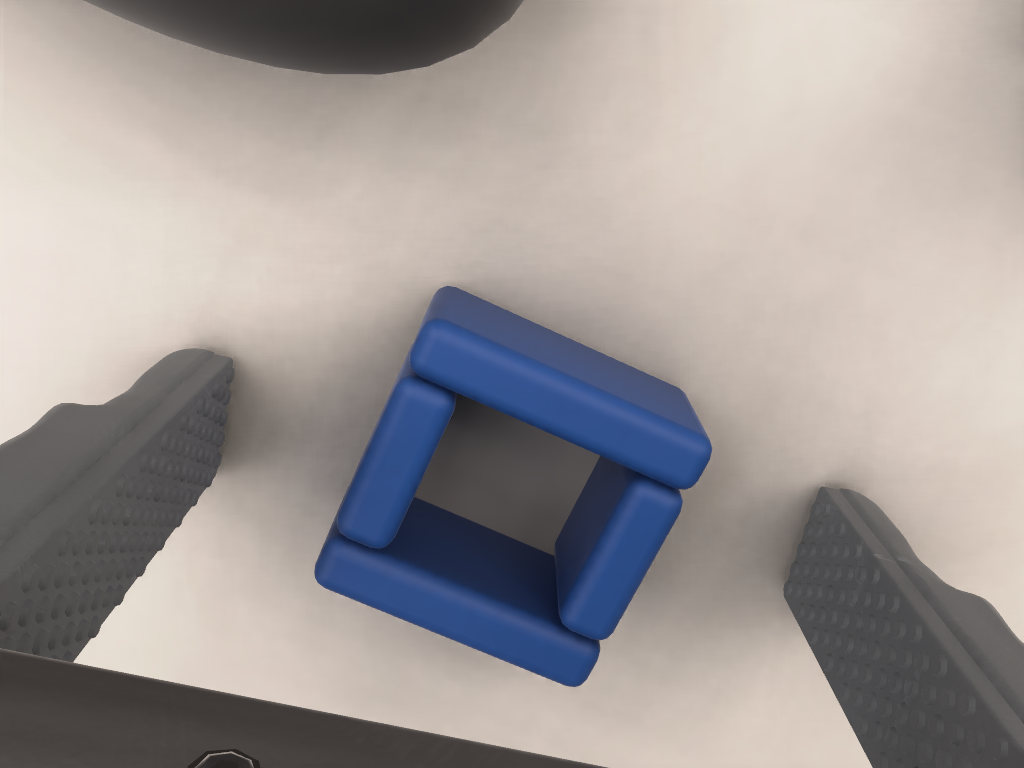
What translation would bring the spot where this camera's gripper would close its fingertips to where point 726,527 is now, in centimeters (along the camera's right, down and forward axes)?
(4.0, 1.0, 0.4)

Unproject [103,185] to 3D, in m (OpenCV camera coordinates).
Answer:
(-0.071, -0.034, 0.170)

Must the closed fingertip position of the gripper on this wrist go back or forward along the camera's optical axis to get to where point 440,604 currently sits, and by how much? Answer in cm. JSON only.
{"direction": "back", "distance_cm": 2.4}

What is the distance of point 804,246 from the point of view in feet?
0.567

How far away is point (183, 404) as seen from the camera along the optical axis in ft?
0.497

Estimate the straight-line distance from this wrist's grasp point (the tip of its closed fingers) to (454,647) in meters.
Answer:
0.039

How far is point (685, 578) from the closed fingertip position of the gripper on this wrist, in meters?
0.039

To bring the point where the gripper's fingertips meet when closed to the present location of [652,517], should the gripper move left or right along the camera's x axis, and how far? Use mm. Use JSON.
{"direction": "right", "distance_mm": 21}

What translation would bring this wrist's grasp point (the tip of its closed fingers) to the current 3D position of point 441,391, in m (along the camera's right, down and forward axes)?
(-0.012, -0.017, -0.034)

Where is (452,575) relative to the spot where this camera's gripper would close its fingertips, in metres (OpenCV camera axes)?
(-0.011, 0.014, -0.021)

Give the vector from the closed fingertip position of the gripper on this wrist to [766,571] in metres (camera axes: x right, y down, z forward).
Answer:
(0.048, 0.019, 0.007)

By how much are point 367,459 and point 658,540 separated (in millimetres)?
48

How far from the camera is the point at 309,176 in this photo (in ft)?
0.557

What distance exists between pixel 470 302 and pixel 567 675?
0.212 ft

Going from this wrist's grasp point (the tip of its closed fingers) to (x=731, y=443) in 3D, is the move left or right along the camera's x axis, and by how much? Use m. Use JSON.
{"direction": "right", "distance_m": 0.040}

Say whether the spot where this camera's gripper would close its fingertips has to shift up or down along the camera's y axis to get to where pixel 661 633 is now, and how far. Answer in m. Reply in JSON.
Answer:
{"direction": "down", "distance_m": 0.032}

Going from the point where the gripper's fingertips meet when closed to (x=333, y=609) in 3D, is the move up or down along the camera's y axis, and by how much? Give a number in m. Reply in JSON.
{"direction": "down", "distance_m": 0.027}

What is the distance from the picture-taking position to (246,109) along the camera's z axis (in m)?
0.167

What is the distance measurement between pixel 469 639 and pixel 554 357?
0.049 meters

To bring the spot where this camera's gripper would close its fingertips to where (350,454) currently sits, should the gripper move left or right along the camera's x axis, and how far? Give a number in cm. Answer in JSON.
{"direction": "left", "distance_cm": 3.2}
